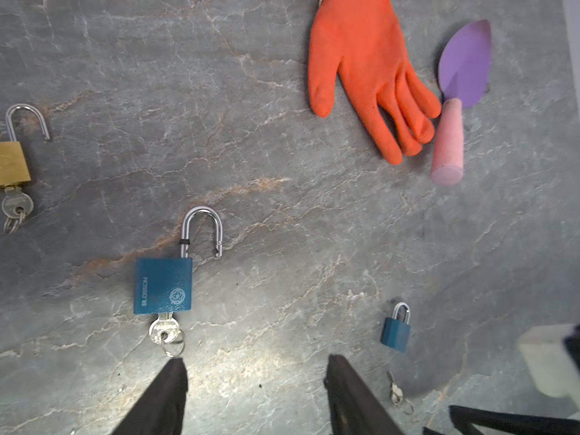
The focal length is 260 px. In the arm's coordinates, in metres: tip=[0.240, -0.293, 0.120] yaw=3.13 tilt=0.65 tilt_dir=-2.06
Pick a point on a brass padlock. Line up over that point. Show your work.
Brass padlock: pixel (0, 165)
Where the gripper would land: (201, 313)
Offset right in the picture ≈ -0.123 m
Offset up in the picture ≈ 0.092 m
Picture right, in the arm's axes = (cos(yaw), sin(yaw)) = (cos(3.13), sin(3.13)) = (-1.000, 0.012)
Picture up, in the arm's axes = (-sin(yaw), cos(yaw)) = (-0.012, -1.000)
Move = offset right × picture right + offset up × picture up = -0.123 × (-1.000, 0.012) + 0.092 × (-0.012, -1.000) = (0.122, -0.093) m
New position = tip + move = (0.240, -0.293) + (0.122, -0.093) = (0.362, -0.386) m
Distance to move = √(0.122² + (-0.093)²) = 0.153 m
Lined up already (within 0.02 m)? 0.153 ≥ 0.02, so no
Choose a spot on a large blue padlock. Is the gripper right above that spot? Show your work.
Large blue padlock: pixel (163, 286)
Where the gripper would land: (201, 313)
Offset right in the picture ≈ -0.028 m
Offset up in the picture ≈ 0.022 m
Picture right, in the arm's axes = (cos(yaw), sin(yaw)) = (cos(3.13), sin(3.13)) = (-1.000, 0.012)
Picture up, in the arm's axes = (-sin(yaw), cos(yaw)) = (-0.012, -1.000)
Move = offset right × picture right + offset up × picture up = -0.028 × (-1.000, 0.012) + 0.022 × (-0.012, -1.000) = (0.028, -0.022) m
New position = tip + move = (0.240, -0.293) + (0.028, -0.022) = (0.268, -0.315) m
Distance to move = √(0.028² + (-0.022)²) = 0.036 m
Lined up (within 0.02 m)? 0.036 ≥ 0.02, so no
